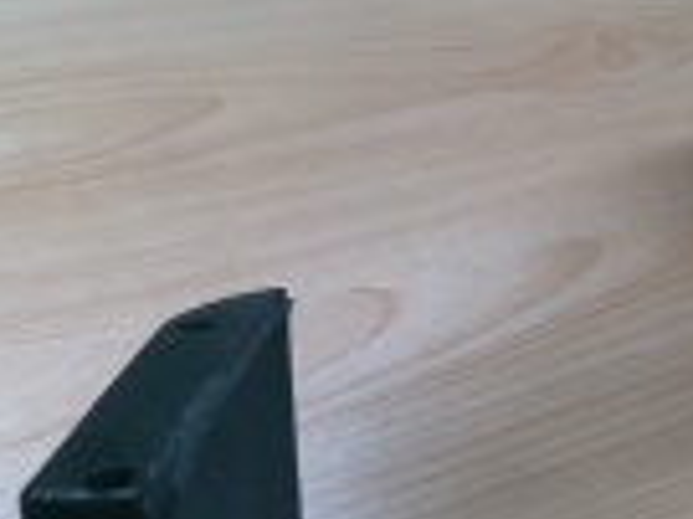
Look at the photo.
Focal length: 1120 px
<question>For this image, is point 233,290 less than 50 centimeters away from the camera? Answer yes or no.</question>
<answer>yes</answer>
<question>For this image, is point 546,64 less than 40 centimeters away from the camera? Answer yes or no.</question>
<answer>yes</answer>
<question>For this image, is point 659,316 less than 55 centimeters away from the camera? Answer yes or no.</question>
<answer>yes</answer>
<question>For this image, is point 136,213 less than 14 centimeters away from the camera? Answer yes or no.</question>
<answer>no</answer>
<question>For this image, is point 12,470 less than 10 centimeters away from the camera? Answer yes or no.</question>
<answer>no</answer>
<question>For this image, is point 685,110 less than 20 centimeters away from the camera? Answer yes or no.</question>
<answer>no</answer>
